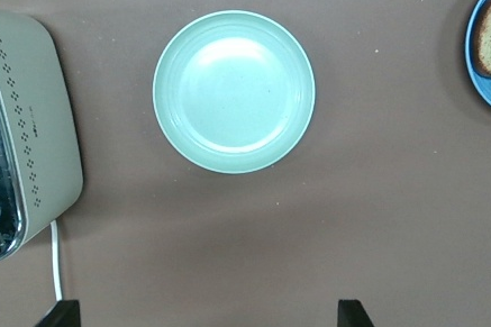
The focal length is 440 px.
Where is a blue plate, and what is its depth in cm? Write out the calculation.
Position in the image: (233, 85)
Opposite edges: (233, 10), (233, 172)
Size in pixels = 172 - 10 = 162 px
Physical size ≈ 20.0 cm
Depth = focal length · physical size / size in pixels = 440 · 20.0 / 162 = 54.3 cm
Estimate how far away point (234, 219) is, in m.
0.589
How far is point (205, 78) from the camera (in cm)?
55.0
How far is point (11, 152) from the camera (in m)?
0.393
